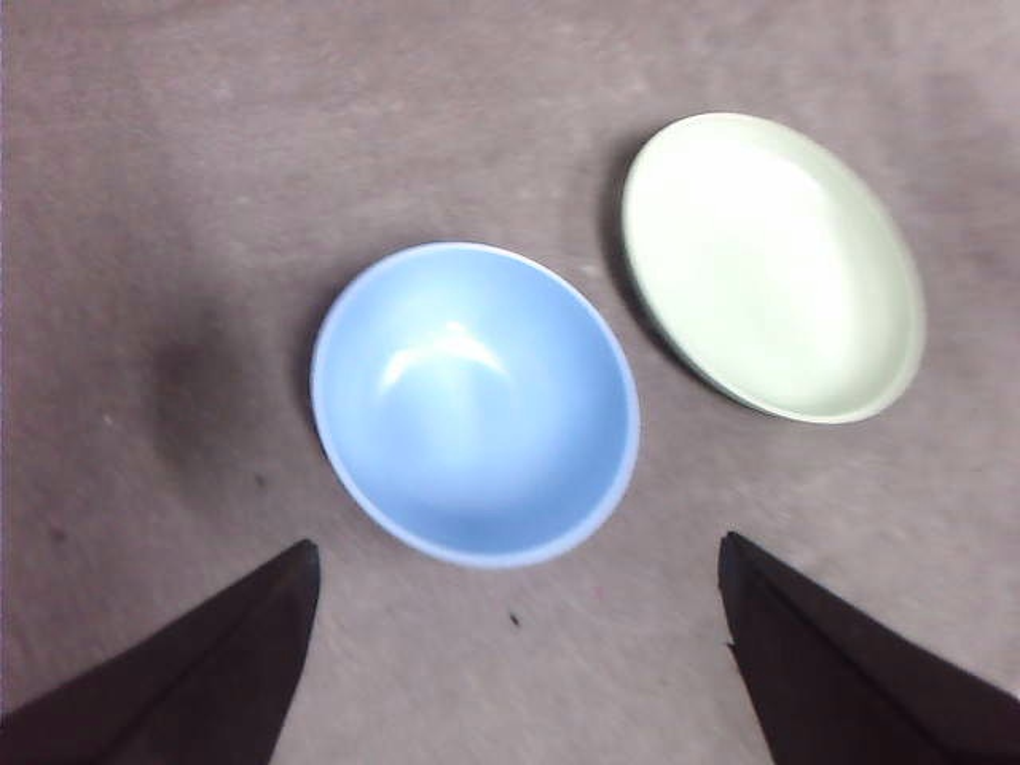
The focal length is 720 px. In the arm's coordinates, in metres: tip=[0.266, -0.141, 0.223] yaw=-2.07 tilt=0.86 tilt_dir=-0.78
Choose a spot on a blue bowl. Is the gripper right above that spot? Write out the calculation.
Blue bowl: pixel (475, 397)
Where the gripper would land: (374, 668)
Offset right in the image ~ 0.034 m
Offset up in the image ~ 0.119 m
Image right, in the arm's axes = (cos(yaw), sin(yaw)) = (cos(-2.07), sin(-2.07)) = (-0.479, -0.878)
Image up, in the arm's axes = (-sin(yaw), cos(yaw)) = (0.878, -0.479)
Move = offset right * image right + offset up * image up = 0.034 * (-0.479, -0.878) + 0.119 * (0.878, -0.479) = (0.088, -0.087) m
Target = tip + move = (0.266, -0.141) + (0.088, -0.087) = (0.354, -0.228) m
Distance to move = sqrt(0.088**2 + (-0.087)**2) = 0.124 m
Lined up (within 0.02 m)? 0.124 >= 0.02, so no
